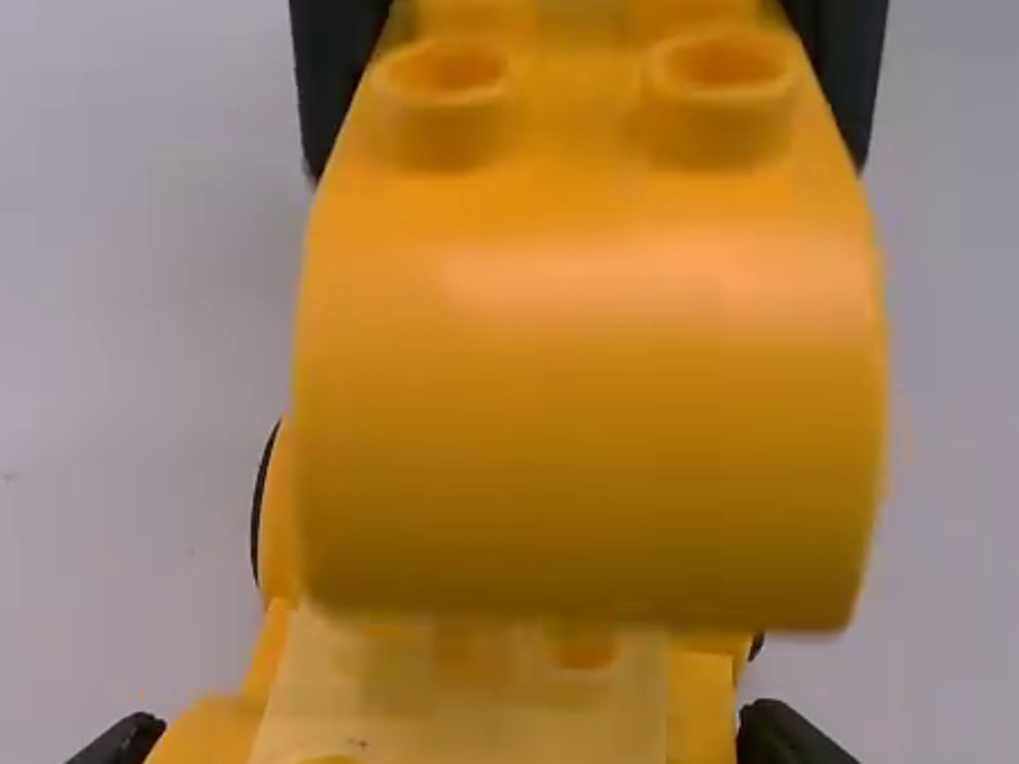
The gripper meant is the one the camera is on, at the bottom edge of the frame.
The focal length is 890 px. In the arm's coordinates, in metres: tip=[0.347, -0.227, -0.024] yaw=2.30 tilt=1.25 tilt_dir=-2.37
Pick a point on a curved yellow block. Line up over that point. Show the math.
Curved yellow block: at (593, 407)
Going straight down, the gripper lands at: (457, 758)
Error right in the image ≈ 0.014 m
Error up in the image ≈ -0.006 m, after correcting for the viewing angle (in raw pixels, the point is above the landing spot)
Image right, in the arm's axes = (cos(yaw), sin(yaw)) = (cos(2.30), sin(2.30)) = (-0.666, 0.746)
Image up, in the arm's axes = (-sin(yaw), cos(yaw)) = (-0.746, -0.666)
Move = error right * image right + error up * image up = 0.014 * (-0.666, 0.746) + (-0.006) * (-0.746, -0.666) = (-0.005, 0.014) m
Goal = tip + move = (0.347, -0.227) + (-0.005, 0.014) = (0.342, -0.213) m
Length of the move = sqrt((-0.005)^2 + 0.014^2) = 0.015 m
Already lined up (within 0.02 m)? 0.015 < 0.02, so yes
